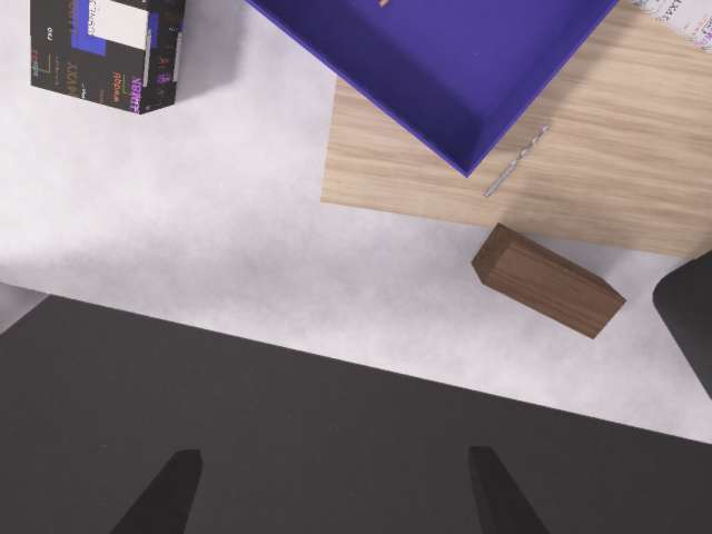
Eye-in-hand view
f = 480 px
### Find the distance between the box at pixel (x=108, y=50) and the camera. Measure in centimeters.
25.2 centimeters

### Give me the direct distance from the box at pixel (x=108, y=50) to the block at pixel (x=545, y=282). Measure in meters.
0.296 meters

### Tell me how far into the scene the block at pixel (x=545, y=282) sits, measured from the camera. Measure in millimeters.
327 millimeters

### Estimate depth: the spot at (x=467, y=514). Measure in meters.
1.348 meters

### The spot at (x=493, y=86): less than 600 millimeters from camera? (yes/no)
Yes

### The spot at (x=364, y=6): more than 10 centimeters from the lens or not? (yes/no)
Yes

